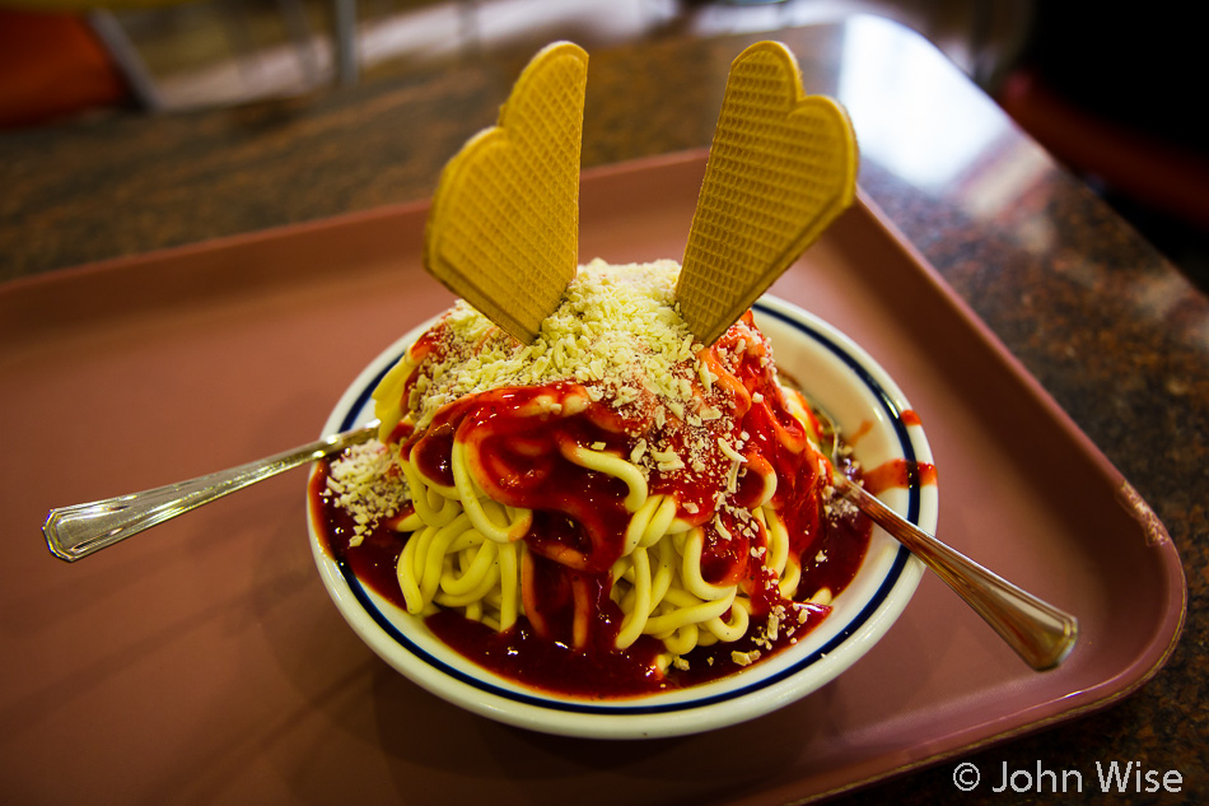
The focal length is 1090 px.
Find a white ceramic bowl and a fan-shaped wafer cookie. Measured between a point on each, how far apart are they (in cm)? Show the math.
White ceramic bowl: at (731, 693), depth ~ 28.3 cm
Fan-shaped wafer cookie: at (762, 187), depth ~ 28.2 cm
Gap in the image plane ~ 13.2 cm
Depth gap = 28.3 - 28.2 = 0.1 cm
Straight-line distance = sqrt(gap in the image plane**2 + depth gap**2) = sqrt(13.2**2 + 0.1**2) = 13.2 cm
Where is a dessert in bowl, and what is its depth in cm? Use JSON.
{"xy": [620, 511], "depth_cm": 30.0}
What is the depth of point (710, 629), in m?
0.307
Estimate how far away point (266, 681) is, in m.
0.334
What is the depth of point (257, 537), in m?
0.374
